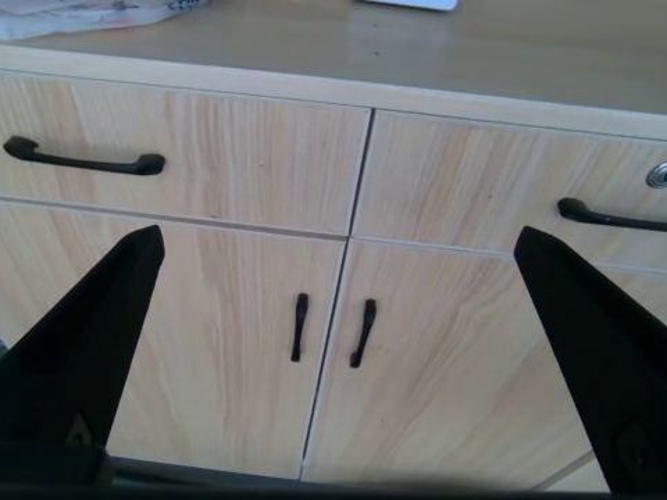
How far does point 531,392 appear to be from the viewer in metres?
0.607

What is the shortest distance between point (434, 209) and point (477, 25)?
15.2cm

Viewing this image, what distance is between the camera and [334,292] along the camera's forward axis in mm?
466

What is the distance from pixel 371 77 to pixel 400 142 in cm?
5.1

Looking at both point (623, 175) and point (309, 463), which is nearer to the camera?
point (623, 175)

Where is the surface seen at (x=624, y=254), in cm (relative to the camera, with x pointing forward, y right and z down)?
(41.3, 25.3, 0.5)

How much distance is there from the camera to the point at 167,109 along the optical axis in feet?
1.060

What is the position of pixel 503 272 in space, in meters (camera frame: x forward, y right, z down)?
(0.436, 0.158, 0.022)

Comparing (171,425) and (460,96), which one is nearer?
(460,96)

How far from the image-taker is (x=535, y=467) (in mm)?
803

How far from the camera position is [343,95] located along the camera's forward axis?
310mm

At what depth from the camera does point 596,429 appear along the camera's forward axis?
0.317ft

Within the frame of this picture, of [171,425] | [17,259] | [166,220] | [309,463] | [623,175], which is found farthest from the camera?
[309,463]

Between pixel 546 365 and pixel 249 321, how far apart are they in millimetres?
352

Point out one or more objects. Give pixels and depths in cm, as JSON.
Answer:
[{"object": "drawers", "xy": [116, 139], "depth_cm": 34.4}]

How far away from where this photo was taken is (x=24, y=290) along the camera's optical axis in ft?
1.666

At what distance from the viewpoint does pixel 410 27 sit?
36.7 centimetres

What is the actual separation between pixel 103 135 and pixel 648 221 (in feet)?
1.382
